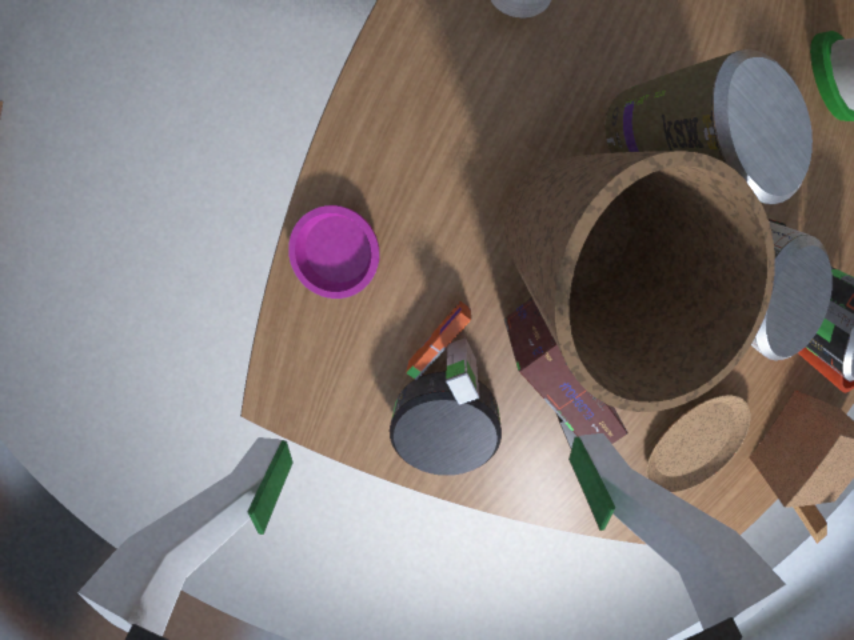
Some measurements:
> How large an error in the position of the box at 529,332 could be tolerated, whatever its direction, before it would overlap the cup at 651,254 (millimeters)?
7
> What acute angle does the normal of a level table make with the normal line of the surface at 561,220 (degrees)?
90
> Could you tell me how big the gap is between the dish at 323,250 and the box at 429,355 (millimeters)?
58
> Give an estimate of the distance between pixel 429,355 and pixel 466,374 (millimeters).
39
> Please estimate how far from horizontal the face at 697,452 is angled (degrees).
0
